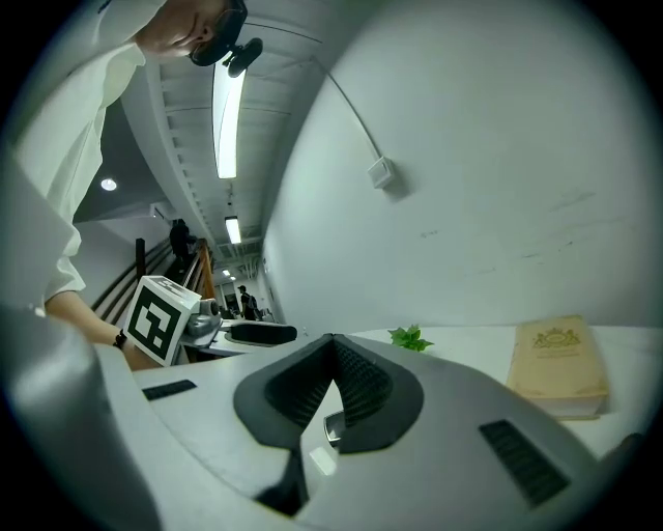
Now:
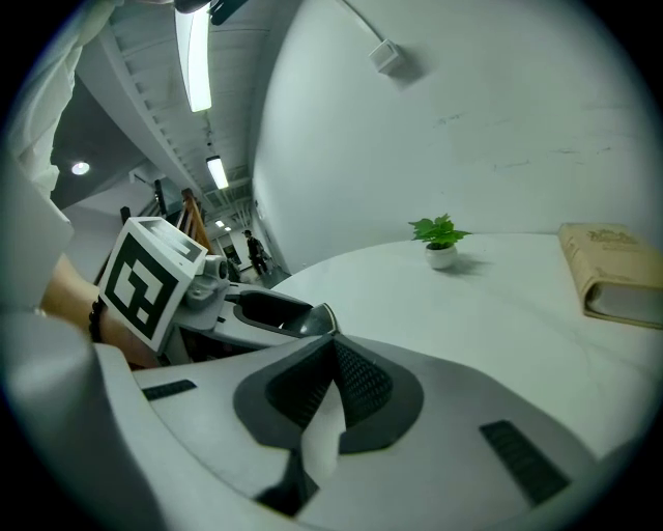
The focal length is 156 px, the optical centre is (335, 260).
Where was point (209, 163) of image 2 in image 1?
[227, 221]
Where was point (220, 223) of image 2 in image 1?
[226, 272]
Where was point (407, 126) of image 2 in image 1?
[395, 235]
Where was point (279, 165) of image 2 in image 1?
[289, 237]
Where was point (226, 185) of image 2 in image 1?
[239, 241]
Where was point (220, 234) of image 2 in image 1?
[224, 282]
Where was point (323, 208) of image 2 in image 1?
[326, 285]
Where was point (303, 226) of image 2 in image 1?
[306, 294]
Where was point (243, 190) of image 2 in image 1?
[254, 246]
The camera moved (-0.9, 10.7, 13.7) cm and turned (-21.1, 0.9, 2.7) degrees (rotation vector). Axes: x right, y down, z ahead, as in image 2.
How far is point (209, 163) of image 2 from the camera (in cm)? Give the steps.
Match in image 1: (227, 221)
Lens distortion: too large to triangulate
Depth by eye ≈ 167.6 cm
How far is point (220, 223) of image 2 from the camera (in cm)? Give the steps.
Match in image 1: (226, 272)
Lens distortion: too large to triangulate
Depth by eye ≈ 410.8 cm
